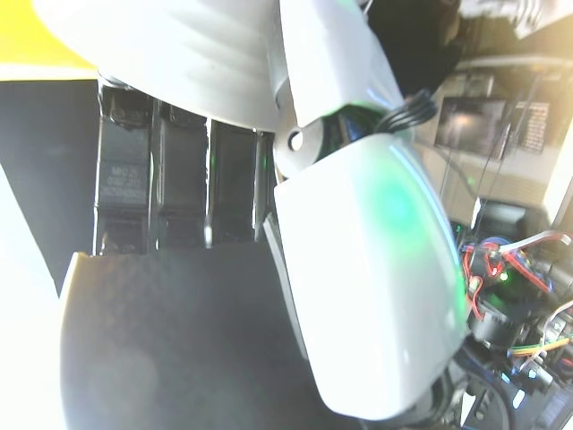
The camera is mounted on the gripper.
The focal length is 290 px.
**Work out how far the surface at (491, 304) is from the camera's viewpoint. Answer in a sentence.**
The distance from the camera to the surface at (491, 304) is 31.3 cm.

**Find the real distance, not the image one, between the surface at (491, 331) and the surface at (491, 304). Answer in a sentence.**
In the real scene, the surface at (491, 331) and the surface at (491, 304) are separated by 3.4 cm, point to point.

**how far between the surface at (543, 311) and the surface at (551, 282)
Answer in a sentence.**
Measured point to point, the surface at (543, 311) and the surface at (551, 282) are 3.6 cm apart.

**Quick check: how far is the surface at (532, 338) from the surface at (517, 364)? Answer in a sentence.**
Measured point to point, the surface at (532, 338) and the surface at (517, 364) are 4.0 cm apart.

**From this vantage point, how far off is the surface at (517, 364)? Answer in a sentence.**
From where the picture was taken, the surface at (517, 364) is about 35.6 cm away.

